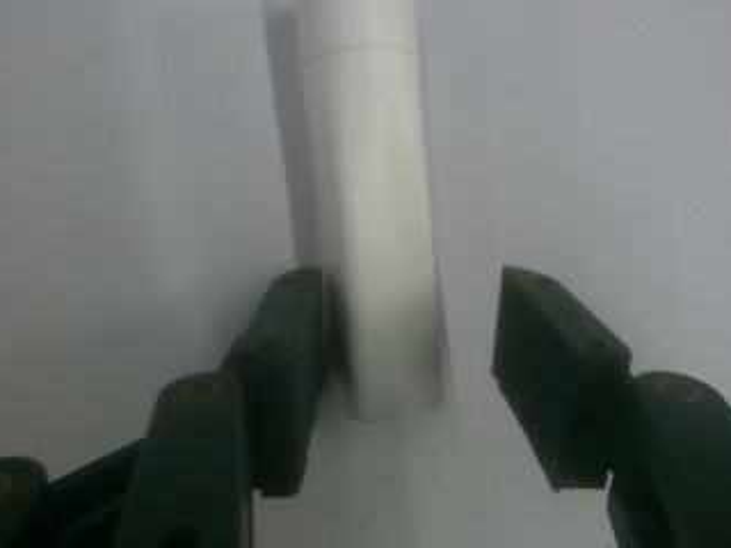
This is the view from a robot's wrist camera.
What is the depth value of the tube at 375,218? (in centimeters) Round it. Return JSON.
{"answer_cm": 10}
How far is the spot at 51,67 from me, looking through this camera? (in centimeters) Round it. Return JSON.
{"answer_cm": 10}
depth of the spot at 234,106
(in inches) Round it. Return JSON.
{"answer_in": 4}
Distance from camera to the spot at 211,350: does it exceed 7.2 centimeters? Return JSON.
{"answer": true}
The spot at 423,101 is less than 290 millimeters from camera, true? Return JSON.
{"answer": true}
